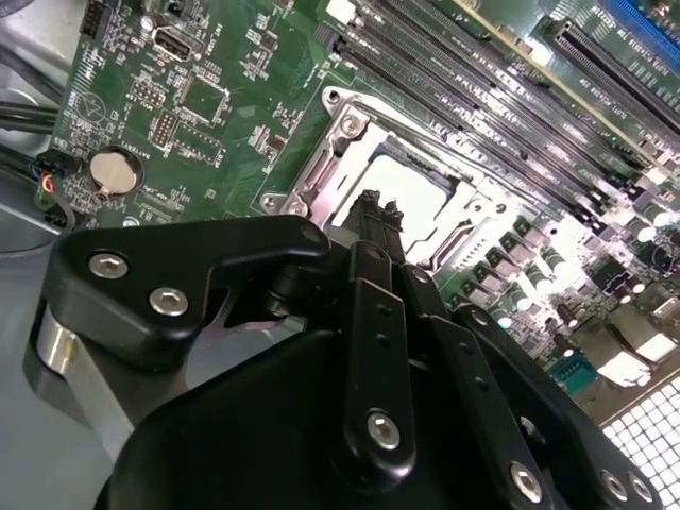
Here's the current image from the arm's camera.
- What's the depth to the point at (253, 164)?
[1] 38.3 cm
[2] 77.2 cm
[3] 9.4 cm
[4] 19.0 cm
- [4]
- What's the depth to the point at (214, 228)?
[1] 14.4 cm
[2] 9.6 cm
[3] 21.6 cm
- [2]
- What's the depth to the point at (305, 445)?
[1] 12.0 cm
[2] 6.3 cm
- [2]
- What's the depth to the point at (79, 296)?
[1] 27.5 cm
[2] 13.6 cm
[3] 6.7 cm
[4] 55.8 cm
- [3]
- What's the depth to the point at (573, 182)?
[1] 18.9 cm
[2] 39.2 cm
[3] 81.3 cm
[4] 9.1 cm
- [1]
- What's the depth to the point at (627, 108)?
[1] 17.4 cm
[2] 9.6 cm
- [1]
